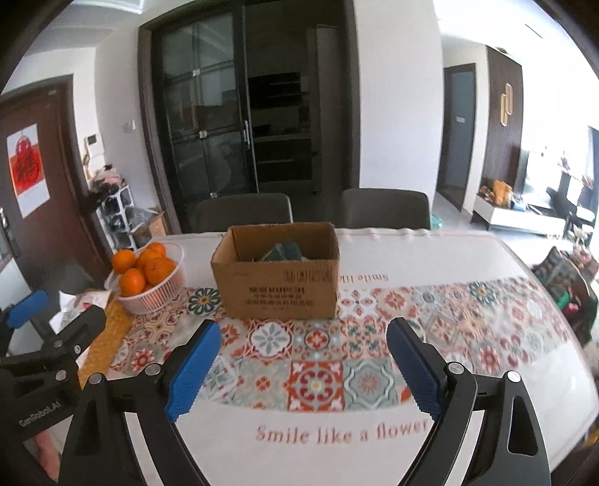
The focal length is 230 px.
1. Measured side to side, is the box at 257,289 larger than 400 millimeters?
[A] Yes [B] No
[B] No
